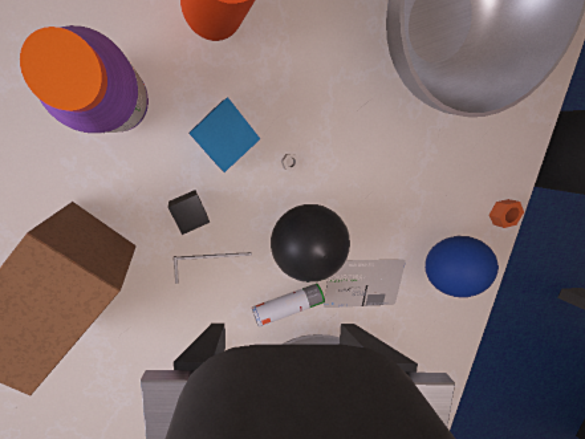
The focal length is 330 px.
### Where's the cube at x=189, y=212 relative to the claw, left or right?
left

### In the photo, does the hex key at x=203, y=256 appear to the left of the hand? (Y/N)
Y.

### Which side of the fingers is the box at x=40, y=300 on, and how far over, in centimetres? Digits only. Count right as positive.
-14.1

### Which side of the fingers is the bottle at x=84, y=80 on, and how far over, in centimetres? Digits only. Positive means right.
-8.3

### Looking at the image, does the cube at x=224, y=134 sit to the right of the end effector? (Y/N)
N.

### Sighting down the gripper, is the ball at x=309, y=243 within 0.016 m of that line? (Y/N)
N.

